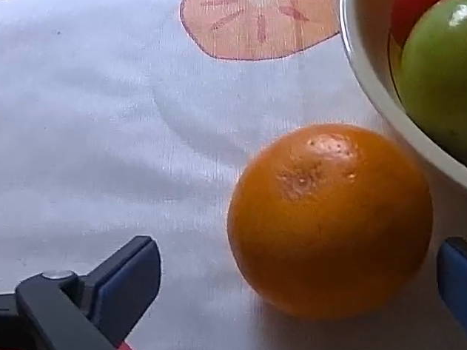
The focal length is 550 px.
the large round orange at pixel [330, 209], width Approx. 2.2in.
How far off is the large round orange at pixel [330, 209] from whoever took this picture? Approx. 5.5in.
